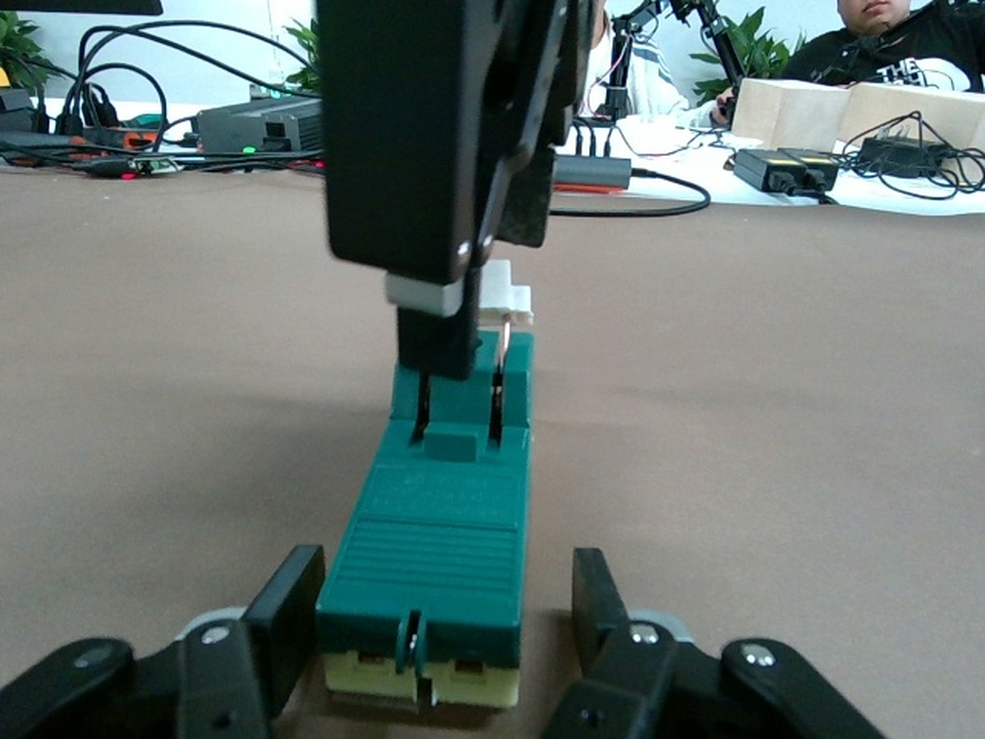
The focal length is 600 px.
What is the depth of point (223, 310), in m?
0.322
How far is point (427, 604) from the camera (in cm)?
12.5
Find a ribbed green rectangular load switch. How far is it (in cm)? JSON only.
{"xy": [422, 593], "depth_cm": 12.7}
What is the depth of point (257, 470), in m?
0.207
